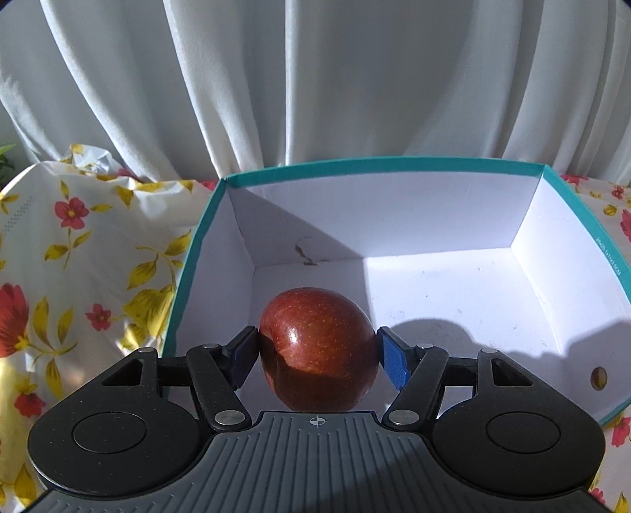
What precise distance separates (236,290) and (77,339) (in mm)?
185

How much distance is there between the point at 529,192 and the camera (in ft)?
0.717

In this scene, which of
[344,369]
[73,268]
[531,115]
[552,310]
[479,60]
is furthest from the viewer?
[531,115]

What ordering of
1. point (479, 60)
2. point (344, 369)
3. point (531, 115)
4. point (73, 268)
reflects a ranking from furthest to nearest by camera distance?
point (531, 115), point (479, 60), point (73, 268), point (344, 369)

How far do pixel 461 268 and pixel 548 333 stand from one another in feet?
0.367

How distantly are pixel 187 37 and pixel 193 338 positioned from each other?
0.936ft

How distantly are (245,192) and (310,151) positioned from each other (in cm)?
17.1

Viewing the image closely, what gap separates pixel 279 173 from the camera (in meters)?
0.214

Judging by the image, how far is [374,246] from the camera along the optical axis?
0.275 metres

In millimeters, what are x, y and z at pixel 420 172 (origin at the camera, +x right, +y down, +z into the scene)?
(81, -69, 213)

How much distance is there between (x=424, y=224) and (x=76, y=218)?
1.177 ft

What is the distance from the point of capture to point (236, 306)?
8.96 inches

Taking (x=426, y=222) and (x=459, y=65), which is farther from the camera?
(x=459, y=65)

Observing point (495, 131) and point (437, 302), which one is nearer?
point (437, 302)

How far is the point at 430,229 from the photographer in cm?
25.7

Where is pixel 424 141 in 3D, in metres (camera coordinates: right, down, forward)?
(0.155, -0.171, 0.379)

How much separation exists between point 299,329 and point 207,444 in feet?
0.229

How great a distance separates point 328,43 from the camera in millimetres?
253

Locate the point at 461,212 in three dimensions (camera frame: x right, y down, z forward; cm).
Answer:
(13.1, -4.4, 24.1)

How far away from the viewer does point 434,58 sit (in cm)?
28.1

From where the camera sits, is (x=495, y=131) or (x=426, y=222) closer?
(x=426, y=222)

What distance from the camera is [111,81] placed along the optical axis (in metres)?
0.249

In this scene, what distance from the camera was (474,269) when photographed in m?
0.263
